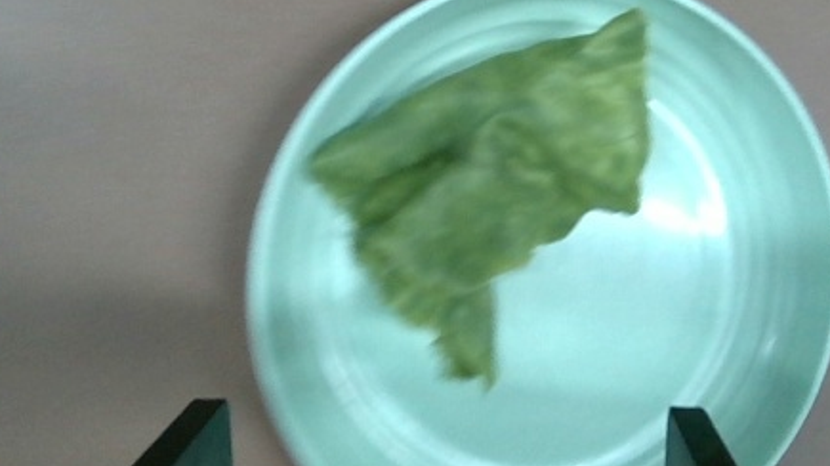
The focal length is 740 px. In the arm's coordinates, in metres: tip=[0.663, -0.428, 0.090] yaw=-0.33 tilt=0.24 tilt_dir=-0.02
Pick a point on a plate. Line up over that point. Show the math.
Plate: at (758, 344)
Spot straight below the gripper: (409, 348)
Error right in the picture ≈ 0.126 m
Error up in the picture ≈ -0.007 m
Picture right, in the arm's axes = (cos(yaw), sin(yaw)) = (cos(-0.33), sin(-0.33)) = (0.946, -0.324)
Picture up, in the arm's axes = (-sin(yaw), cos(yaw)) = (0.324, 0.946)
Move = error right × picture right + error up × picture up = 0.126 × (0.946, -0.324) + (-0.007) × (0.324, 0.946) = (0.117, -0.047) m
New position = tip + move = (0.663, -0.428) + (0.117, -0.047) = (0.780, -0.475) m
Length of the move = √(0.117² + (-0.047)²) = 0.126 m
Lined up to begin with (within 0.02 m)? 0.126 ≥ 0.02, so no
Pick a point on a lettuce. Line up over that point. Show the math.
Lettuce: at (502, 180)
Spot straight below the gripper: (409, 348)
Error right in the picture ≈ 0.029 m
Error up in the picture ≈ 0.055 m
Picture right, in the arm's axes = (cos(yaw), sin(yaw)) = (cos(-0.33), sin(-0.33)) = (0.946, -0.324)
Picture up, in the arm's axes = (-sin(yaw), cos(yaw)) = (0.324, 0.946)
Move = error right × picture right + error up × picture up = 0.029 × (0.946, -0.324) + 0.055 × (0.324, 0.946) = (0.045, 0.043) m
New position = tip + move = (0.663, -0.428) + (0.045, 0.043) = (0.708, -0.385) m
Length of the move = √(0.045² + 0.043²) = 0.062 m
Lined up to begin with (within 0.02 m)? 0.062 ≥ 0.02, so no
